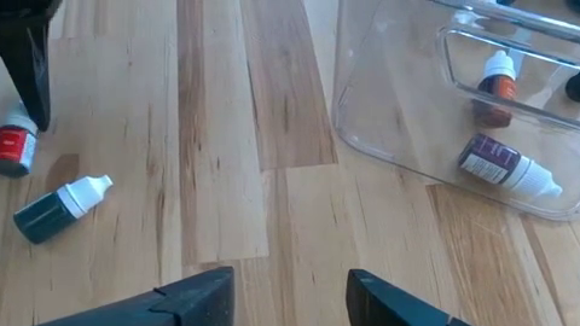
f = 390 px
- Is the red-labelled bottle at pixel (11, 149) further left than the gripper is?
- Yes.
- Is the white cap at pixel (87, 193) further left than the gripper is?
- Yes.
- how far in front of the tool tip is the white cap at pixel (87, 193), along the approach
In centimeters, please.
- ~9 centimeters.
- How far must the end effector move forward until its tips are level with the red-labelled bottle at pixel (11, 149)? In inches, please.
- ~4 inches.
